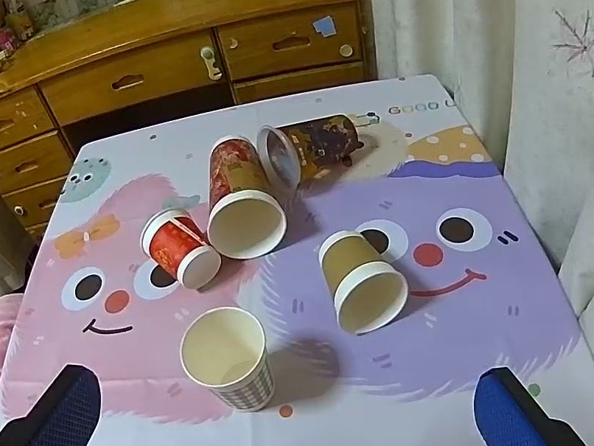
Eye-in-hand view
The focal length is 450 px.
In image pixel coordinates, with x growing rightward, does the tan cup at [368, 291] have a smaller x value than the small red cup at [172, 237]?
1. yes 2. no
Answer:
2
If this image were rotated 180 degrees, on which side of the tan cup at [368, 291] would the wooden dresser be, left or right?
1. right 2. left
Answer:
1
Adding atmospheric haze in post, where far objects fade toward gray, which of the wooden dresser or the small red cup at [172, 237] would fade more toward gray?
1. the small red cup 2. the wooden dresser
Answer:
2
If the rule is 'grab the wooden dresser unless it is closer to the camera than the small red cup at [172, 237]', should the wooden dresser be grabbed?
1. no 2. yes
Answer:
2
